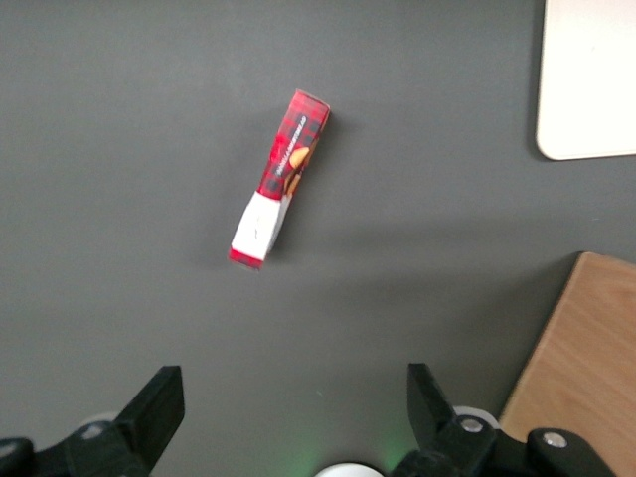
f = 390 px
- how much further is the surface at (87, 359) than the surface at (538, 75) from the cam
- 11 cm.
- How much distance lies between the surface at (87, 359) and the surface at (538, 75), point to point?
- 76 cm.
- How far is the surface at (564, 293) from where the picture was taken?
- 57 cm.
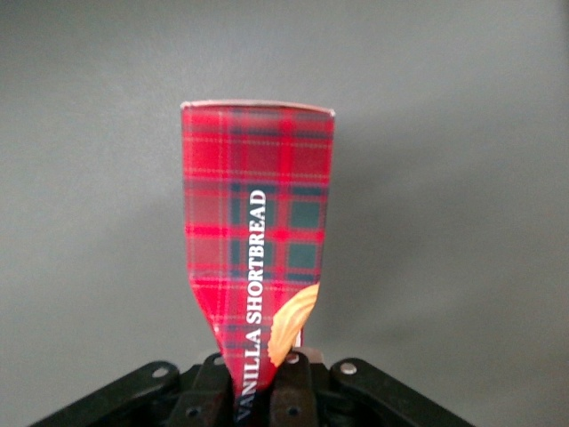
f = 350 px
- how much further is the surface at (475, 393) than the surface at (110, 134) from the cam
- 8 cm.
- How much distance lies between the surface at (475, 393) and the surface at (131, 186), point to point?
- 42 cm.
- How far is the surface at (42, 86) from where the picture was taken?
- 29 cm.
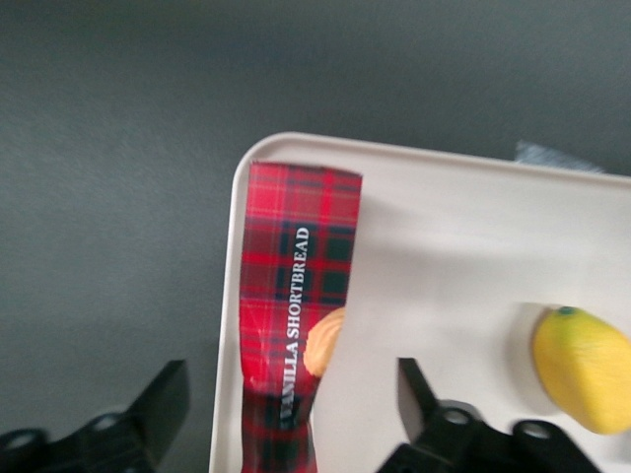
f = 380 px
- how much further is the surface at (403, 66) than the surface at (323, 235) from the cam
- 10 cm.
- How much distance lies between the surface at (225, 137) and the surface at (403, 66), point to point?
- 12 cm.
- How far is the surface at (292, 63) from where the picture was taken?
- 22 cm.
